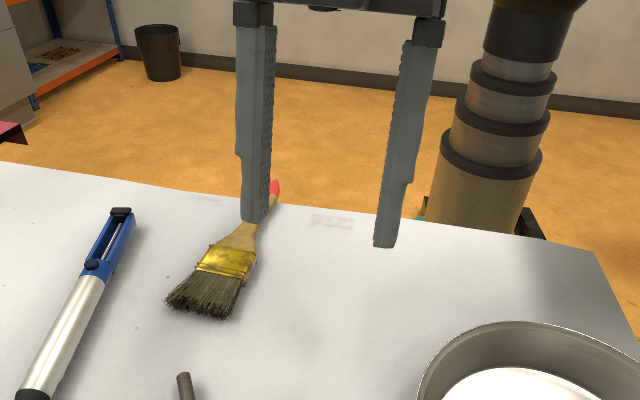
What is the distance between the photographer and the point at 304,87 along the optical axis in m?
2.591

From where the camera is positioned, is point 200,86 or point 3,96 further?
point 200,86

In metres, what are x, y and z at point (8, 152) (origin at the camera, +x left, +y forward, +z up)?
(1.331, 1.883, 0.203)

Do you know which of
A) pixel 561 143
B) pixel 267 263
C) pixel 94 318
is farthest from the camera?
pixel 561 143

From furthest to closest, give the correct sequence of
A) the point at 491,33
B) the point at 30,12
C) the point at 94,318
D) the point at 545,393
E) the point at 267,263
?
the point at 30,12, the point at 491,33, the point at 267,263, the point at 94,318, the point at 545,393

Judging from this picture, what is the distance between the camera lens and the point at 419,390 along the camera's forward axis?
0.225 m

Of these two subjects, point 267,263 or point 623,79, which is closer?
point 267,263

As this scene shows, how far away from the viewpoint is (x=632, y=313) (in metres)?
1.298

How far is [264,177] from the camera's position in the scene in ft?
0.762

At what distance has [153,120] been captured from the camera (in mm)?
2176

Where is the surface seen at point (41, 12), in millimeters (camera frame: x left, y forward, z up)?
(1710, 2707, 1151)

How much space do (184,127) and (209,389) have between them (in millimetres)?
2009

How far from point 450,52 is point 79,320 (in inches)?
97.24

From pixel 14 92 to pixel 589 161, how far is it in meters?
2.580

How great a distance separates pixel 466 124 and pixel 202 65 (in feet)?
7.935

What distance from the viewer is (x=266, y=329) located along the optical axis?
0.987ft

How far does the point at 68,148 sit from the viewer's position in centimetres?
192.9

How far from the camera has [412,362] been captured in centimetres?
28.5

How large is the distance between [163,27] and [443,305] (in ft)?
8.897

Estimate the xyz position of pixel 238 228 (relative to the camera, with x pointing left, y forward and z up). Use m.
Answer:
(0.068, 0.370, -0.024)

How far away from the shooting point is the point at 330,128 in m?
2.181

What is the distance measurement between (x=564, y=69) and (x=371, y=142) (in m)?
1.170

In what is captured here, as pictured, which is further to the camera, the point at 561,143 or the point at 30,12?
the point at 30,12
